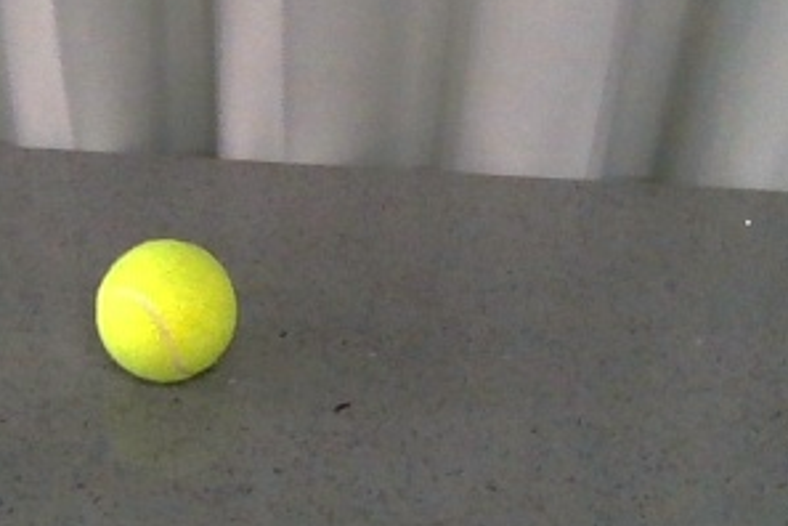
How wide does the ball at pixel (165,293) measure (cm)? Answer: About 6.7 centimetres, judging by the image.
